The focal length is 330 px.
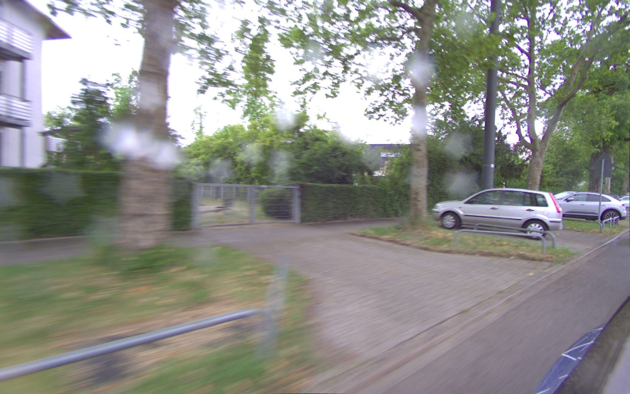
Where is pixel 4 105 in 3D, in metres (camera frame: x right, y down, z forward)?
(-12.31, -3.39, 13.07)

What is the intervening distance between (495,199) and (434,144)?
6.54m

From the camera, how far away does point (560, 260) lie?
708 centimetres

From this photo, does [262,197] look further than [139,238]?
Yes

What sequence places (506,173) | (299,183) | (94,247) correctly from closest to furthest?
(94,247) < (299,183) < (506,173)

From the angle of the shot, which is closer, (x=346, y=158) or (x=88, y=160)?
(x=88, y=160)

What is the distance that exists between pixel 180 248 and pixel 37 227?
3233 millimetres

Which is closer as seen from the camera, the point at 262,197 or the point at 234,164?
the point at 262,197

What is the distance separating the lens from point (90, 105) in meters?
8.50

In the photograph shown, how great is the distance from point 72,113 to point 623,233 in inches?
765

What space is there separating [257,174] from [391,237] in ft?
46.2

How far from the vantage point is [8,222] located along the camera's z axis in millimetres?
6571

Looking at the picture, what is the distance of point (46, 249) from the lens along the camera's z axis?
237 inches

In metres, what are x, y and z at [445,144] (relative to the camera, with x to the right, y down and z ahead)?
(7.17, -2.50, 17.39)

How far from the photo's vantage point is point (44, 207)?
6.90 m

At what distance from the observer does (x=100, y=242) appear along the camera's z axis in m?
4.57

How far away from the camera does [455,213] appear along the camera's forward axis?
11346 millimetres

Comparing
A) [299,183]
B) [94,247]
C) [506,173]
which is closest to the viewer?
[94,247]

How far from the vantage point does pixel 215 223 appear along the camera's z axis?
10181 mm

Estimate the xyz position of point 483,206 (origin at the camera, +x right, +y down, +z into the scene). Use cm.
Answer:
(579, 43, 1094)

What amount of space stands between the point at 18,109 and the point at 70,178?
10.0 metres

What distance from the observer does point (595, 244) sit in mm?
9663

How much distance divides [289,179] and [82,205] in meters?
7.42
